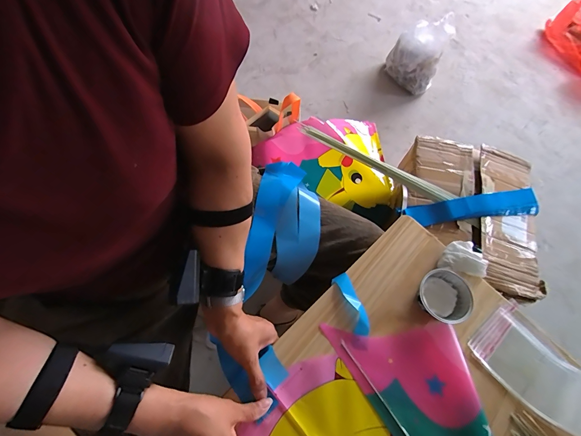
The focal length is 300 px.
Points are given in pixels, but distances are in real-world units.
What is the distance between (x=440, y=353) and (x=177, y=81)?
1.642 ft

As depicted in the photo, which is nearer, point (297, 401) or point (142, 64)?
point (142, 64)

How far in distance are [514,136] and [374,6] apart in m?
1.046

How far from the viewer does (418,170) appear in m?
0.856

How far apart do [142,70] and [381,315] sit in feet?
1.501

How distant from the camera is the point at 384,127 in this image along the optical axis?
1.363 metres

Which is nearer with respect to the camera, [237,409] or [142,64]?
[142,64]

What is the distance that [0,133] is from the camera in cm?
16.5

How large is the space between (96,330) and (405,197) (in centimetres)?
72.6

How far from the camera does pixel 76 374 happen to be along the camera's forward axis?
317mm

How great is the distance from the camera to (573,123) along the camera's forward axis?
1457 mm

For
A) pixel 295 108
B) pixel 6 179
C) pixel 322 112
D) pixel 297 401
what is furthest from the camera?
pixel 322 112

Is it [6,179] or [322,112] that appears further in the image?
[322,112]

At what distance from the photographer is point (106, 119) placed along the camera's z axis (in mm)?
198

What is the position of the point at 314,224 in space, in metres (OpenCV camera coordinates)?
(0.043, 0.012, 0.545)

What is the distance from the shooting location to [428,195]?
802 millimetres

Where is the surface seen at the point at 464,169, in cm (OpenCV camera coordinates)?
(47.8, -13.3, 83.5)

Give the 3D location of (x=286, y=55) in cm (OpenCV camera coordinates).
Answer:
(-2.1, -82.0, 153.1)

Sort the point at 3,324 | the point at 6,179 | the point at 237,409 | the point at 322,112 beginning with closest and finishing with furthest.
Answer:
the point at 6,179
the point at 3,324
the point at 237,409
the point at 322,112

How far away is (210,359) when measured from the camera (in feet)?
3.159

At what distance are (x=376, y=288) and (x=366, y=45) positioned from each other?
4.863ft

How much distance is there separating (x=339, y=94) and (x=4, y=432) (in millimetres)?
1527

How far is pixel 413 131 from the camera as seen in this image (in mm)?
1385
